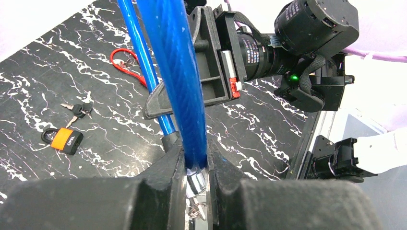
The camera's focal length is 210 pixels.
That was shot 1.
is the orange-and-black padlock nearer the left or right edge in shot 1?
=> Left
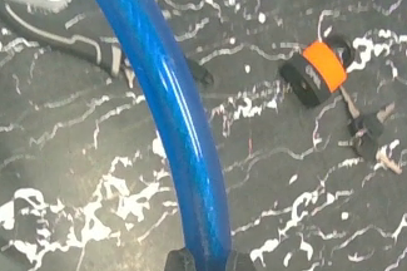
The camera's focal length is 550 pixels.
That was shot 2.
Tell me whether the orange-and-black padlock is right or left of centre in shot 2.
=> Right
